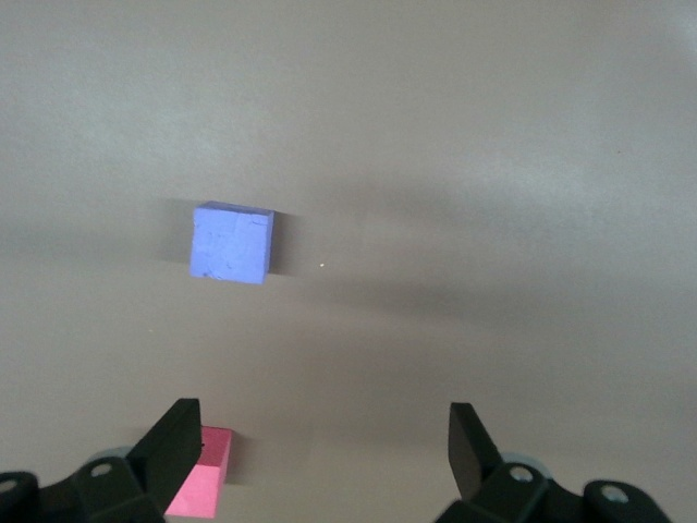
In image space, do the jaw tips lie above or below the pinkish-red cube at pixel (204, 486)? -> above
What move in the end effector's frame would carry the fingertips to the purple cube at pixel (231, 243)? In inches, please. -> left by 3.5, up by 2.5, forward by 7.5
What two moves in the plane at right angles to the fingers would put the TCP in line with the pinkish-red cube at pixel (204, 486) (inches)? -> left by 5.2, down by 6.6
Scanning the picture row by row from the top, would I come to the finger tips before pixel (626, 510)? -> yes
